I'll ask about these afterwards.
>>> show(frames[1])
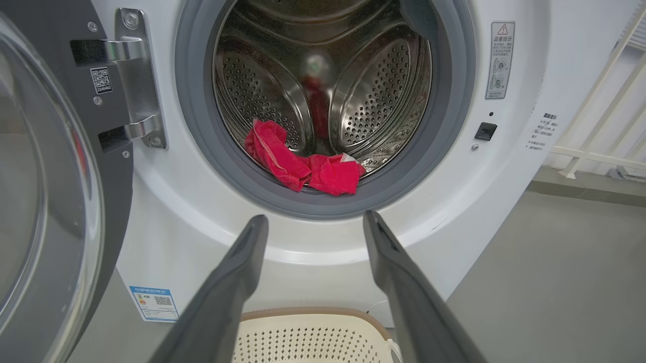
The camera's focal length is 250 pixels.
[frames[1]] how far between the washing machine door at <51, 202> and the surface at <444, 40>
The distance from the washing machine door at <51, 202> to the surface at <444, 40> is 0.362 meters.
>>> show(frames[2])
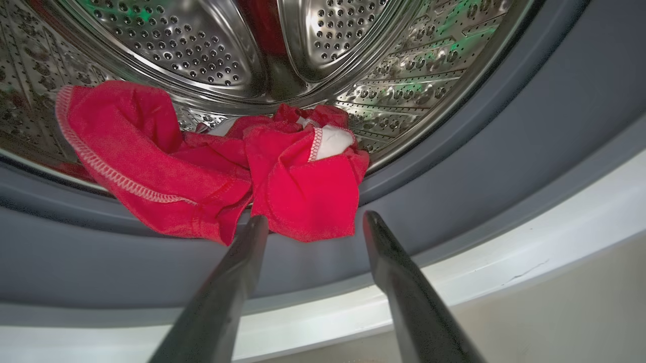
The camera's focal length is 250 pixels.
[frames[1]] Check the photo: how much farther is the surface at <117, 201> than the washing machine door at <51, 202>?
The surface at <117, 201> is farther from the camera than the washing machine door at <51, 202> by 0.088 meters.
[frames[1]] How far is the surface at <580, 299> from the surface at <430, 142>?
The segment joining the surface at <580, 299> and the surface at <430, 142> has a length of 0.820 meters.
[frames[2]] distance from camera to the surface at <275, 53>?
The distance between the lens and the surface at <275, 53> is 0.378 meters.
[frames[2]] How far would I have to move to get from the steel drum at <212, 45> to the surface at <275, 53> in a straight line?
distance from the steel drum at <212, 45> to the surface at <275, 53> is roughly 0.089 meters
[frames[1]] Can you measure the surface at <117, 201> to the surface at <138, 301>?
The vector from the surface at <117, 201> to the surface at <138, 301> has a length of 0.275 meters.
